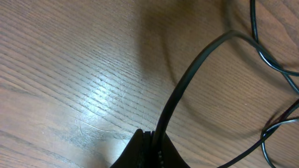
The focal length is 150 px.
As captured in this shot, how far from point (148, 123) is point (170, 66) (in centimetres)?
7.7

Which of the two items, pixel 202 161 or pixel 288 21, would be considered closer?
pixel 288 21

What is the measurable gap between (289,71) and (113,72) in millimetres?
210

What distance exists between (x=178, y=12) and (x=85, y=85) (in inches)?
5.08

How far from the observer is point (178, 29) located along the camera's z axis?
16.2cm

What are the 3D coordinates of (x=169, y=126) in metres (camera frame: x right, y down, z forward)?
(0.024, 0.054, 0.194)

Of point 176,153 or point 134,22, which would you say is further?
point 134,22

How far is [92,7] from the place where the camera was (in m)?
0.151

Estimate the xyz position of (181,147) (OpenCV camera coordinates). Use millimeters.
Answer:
(42, 86, 205)

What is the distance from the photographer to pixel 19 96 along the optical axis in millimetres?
172

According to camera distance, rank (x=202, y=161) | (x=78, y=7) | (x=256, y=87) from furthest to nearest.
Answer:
(x=202, y=161) > (x=256, y=87) > (x=78, y=7)

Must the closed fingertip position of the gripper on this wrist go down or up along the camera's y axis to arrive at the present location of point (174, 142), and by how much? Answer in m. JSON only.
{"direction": "down", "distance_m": 0.044}

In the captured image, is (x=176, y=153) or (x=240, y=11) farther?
(x=240, y=11)

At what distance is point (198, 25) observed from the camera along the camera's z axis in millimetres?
162

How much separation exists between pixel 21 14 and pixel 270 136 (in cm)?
33.3

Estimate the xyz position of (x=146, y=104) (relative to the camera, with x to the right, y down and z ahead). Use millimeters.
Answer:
(-4, 24, 184)

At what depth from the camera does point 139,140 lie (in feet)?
0.252

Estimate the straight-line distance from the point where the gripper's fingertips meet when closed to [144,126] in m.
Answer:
0.100

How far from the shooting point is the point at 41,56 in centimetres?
16.1

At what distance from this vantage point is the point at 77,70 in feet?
0.550

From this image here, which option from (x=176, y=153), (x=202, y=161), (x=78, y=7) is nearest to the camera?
(x=176, y=153)

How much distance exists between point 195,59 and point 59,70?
6.01 inches

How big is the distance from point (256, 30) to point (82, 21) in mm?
187

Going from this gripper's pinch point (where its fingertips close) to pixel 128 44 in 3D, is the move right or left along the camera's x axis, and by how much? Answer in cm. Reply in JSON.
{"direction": "left", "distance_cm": 2.2}

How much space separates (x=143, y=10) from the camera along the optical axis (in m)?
0.155

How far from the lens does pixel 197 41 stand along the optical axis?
16.7cm

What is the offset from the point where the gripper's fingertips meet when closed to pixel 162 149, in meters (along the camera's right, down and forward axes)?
(0.006, -0.004, -0.028)
